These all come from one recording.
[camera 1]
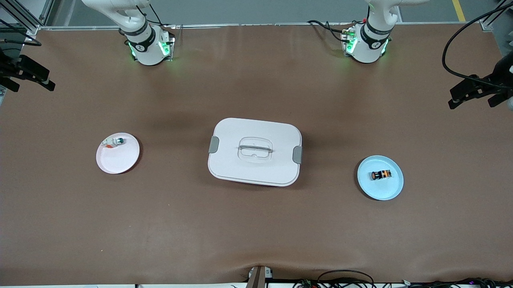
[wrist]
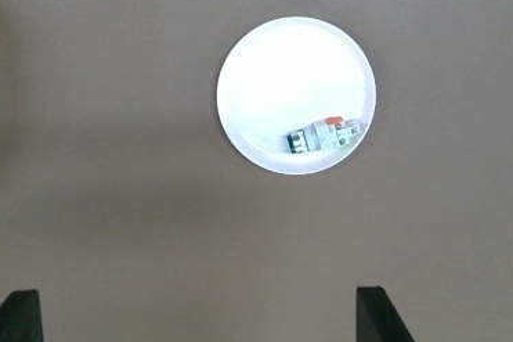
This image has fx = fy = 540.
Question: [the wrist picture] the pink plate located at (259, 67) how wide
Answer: Roughly 0.188 m.

